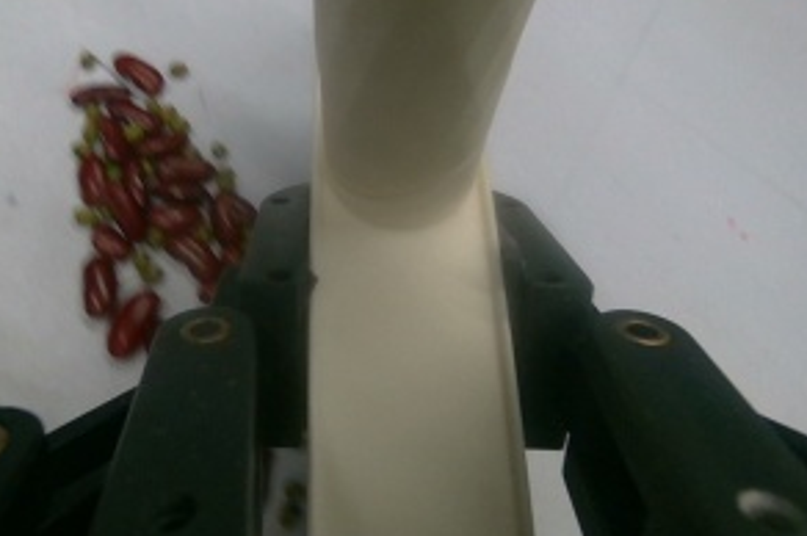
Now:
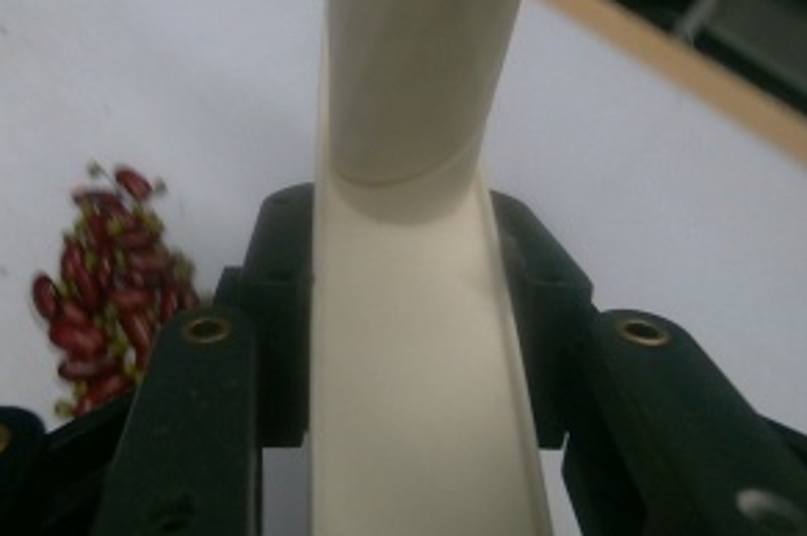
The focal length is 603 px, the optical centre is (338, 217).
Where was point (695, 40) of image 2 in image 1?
out of view
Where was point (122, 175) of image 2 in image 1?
[124, 65]
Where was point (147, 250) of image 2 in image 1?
[177, 156]
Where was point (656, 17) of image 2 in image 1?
out of view
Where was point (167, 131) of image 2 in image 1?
[162, 3]
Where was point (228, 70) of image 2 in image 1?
out of view
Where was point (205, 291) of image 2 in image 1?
[254, 199]
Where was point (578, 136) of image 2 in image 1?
out of view
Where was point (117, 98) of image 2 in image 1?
out of view
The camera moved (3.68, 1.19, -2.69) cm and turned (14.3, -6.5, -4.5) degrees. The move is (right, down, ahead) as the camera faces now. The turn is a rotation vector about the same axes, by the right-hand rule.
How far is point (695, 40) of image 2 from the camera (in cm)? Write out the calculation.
Match in image 1: out of view, so can't triangulate
Depth ≈ 143.6 cm
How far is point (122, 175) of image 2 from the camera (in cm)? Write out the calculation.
Match in image 1: (124, 65)
Lens distortion: small
With the camera's turn undone = (124, 65) rotated by (-14.3, 6.5, 4.5) degrees = (210, 208)
Shift in x = 210 - 122 = 88 px
Pixels from centre = 210 - 338 = -128 px
Depth = (focal length × move right - pixels from centre × move ahead) / shift = (603 × 3.68 - (-128) × (-2.69)) / 88 = (2219.04 - 344.32) / 88 = 1874.72 / 88 = 21.3 cm
